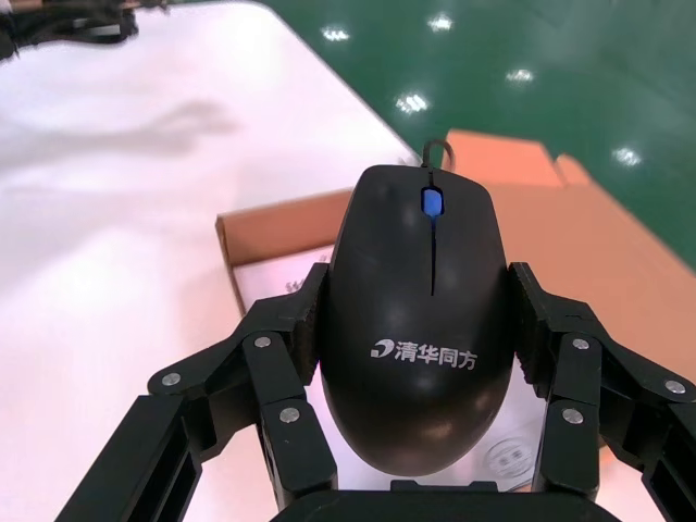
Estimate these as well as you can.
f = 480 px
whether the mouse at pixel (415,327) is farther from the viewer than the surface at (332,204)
no
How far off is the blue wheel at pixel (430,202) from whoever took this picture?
14.7 cm
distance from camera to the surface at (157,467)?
8.4 cm
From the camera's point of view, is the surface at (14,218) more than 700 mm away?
no
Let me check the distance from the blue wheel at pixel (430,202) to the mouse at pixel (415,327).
4.3 cm
